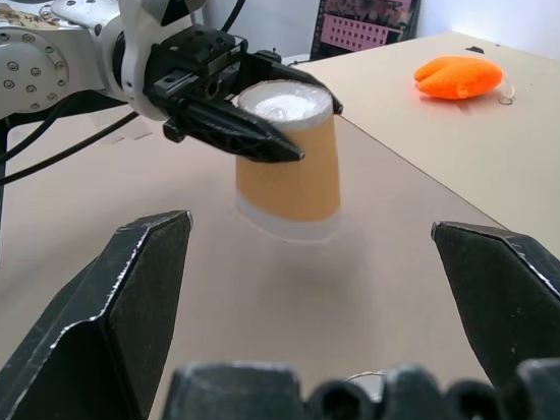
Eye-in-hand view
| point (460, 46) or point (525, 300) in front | point (525, 300) |
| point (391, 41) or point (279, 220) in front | point (279, 220) |
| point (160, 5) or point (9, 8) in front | point (160, 5) |
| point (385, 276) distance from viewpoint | 306 millimetres |
